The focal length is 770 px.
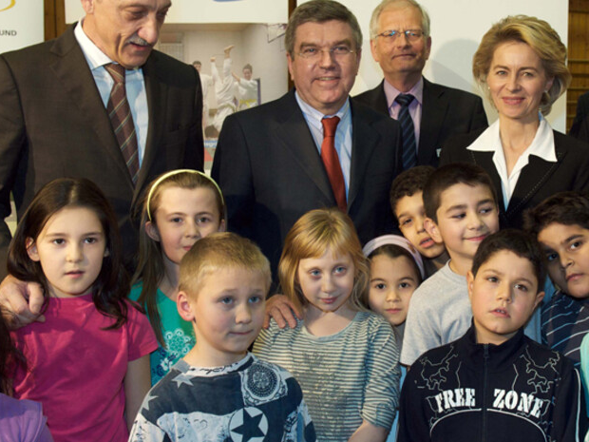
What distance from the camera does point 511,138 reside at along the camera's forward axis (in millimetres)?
2887

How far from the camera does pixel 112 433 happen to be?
219cm

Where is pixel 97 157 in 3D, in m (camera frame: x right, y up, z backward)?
(-0.65, 0.21, -2.55)

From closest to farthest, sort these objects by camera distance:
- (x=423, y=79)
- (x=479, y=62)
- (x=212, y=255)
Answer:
(x=212, y=255) → (x=479, y=62) → (x=423, y=79)

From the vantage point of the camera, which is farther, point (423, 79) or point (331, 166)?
point (423, 79)

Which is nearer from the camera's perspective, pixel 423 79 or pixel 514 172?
pixel 514 172

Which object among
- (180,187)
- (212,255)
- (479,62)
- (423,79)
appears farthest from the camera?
(423,79)

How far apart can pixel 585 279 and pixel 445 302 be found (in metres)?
0.44

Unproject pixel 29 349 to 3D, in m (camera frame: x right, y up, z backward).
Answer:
(-0.72, -0.35, -2.13)

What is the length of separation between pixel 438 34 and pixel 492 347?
3022mm

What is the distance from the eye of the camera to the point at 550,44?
2.78m

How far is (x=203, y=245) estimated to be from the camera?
6.54ft

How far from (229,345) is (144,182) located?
914 mm

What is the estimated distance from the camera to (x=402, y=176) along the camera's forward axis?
9.38ft

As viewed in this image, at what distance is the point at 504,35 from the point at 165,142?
1.32 metres

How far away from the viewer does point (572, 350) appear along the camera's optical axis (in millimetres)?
2203

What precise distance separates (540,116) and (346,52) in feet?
2.59

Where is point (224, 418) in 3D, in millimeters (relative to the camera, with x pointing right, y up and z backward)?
(-165, -470, -1827)

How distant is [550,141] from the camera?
2803mm

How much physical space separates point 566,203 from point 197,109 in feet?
4.47

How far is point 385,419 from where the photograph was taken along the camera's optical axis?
2.17 metres

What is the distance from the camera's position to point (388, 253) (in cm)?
263
